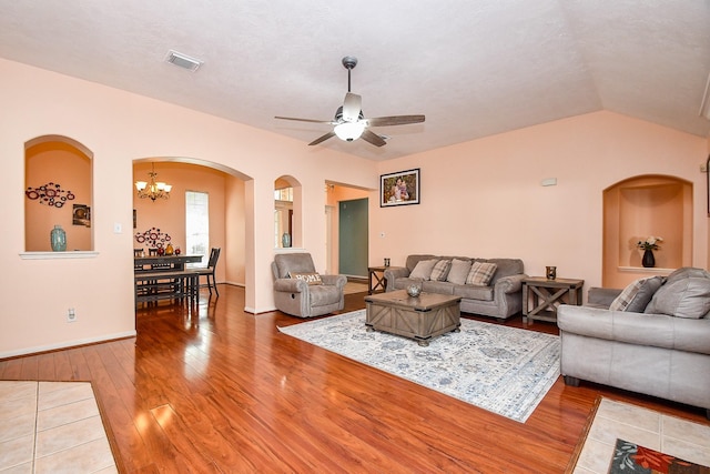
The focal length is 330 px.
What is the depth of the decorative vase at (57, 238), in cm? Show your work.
Endpoints: (57, 225), (59, 251)
Physical span ≈ 31.5 cm
Span in the image = sqrt((59 - 57)^2 + (251 - 225)^2) = 26 px
Depth = focal length * physical span / span in the image = 330 * 31.5 / 26 = 399.8 cm
